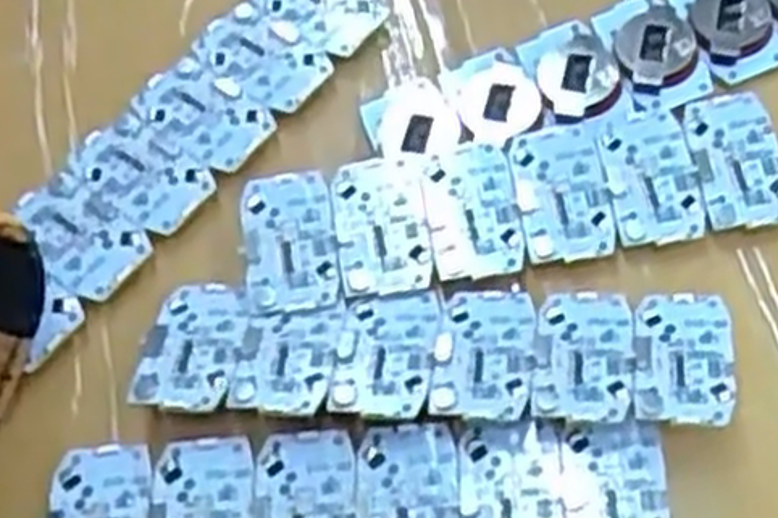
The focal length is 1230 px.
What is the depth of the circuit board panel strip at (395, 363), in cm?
22.6
